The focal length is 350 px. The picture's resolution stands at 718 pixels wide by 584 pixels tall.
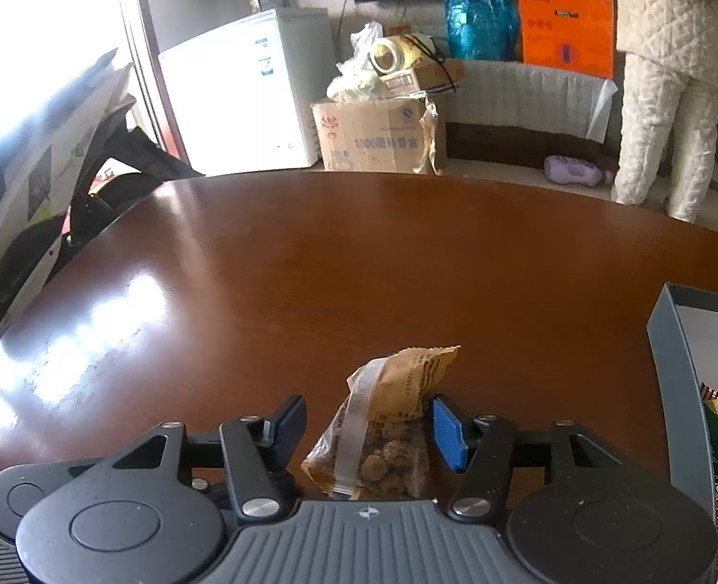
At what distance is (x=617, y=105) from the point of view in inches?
54.36

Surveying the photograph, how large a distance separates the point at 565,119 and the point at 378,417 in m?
1.731

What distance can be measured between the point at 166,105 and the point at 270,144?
2.836 feet

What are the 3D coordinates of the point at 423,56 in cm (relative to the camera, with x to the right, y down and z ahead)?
(24.7, -93.1, 117.2)

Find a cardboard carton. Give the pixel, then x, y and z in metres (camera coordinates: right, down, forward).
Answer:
(375,132), at (0.067, -0.664, 1.382)

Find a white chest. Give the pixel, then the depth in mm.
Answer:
(246, 93), 1620 mm

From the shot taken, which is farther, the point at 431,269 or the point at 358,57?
the point at 358,57

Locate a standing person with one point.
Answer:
(667,84)

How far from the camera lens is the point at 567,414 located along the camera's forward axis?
0.172m

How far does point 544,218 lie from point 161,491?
0.379 meters

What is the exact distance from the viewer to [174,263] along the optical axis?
37.5 cm

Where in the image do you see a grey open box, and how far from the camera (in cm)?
[667,371], 15.5 cm

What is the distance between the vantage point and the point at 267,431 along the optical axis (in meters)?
0.096

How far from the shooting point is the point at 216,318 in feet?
0.937

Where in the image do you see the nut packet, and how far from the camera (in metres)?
(385, 429), 0.127 metres

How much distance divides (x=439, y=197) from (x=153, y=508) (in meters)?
0.391

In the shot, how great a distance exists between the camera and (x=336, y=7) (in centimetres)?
171.3

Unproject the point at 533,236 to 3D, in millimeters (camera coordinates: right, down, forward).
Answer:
(165, -55, 309)

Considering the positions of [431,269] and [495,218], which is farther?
[495,218]

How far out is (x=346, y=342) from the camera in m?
0.243

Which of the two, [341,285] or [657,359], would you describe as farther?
[341,285]

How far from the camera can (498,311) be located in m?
0.244
